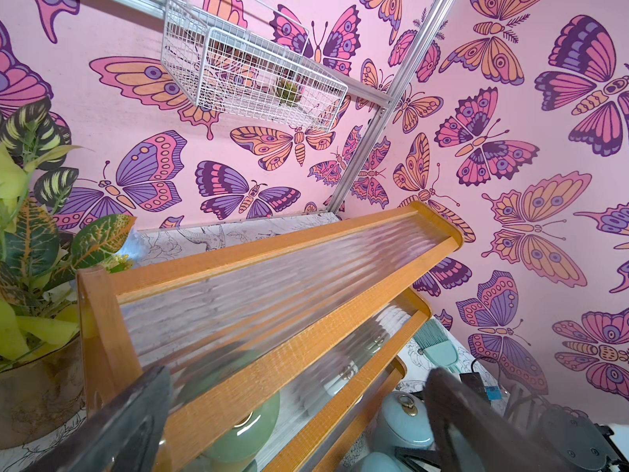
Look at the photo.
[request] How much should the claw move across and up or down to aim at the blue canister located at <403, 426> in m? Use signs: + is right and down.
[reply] [0.153, 0.331]
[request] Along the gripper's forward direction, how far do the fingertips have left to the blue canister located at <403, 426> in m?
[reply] 0.164
